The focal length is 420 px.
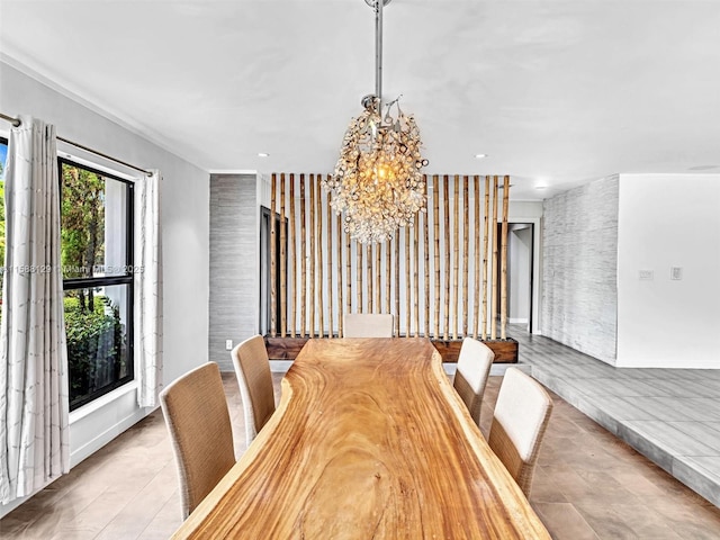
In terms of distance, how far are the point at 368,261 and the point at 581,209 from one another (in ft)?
10.2

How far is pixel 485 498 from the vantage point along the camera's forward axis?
101cm

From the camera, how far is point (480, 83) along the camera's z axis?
8.01ft

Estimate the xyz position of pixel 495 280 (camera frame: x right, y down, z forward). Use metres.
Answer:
(1.69, 0.13, 5.29)

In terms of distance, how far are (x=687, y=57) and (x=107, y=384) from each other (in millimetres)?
4262

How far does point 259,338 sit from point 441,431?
1227mm

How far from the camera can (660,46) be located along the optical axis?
2010 mm

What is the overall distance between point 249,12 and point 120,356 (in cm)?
292

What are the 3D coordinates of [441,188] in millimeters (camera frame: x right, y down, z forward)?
(1090, -1090, 5664)

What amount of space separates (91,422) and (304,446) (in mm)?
2464

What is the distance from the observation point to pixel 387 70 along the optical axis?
225 cm

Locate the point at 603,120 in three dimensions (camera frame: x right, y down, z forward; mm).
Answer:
(1778, -1088, 3094)

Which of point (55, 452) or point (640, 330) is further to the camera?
point (640, 330)

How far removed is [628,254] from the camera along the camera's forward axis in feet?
16.7

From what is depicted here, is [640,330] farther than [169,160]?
Yes

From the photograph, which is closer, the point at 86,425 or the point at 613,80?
the point at 613,80

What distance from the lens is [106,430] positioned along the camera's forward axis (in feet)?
10.3

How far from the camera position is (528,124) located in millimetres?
3182

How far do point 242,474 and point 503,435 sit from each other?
3.03ft

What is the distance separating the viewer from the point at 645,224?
506 centimetres

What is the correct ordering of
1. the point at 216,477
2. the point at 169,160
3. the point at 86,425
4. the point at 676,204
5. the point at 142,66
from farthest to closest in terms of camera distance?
the point at 676,204 > the point at 169,160 > the point at 86,425 > the point at 142,66 > the point at 216,477

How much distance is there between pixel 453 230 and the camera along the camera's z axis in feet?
17.8

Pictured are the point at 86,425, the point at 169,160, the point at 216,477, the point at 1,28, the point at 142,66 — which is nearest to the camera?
the point at 216,477
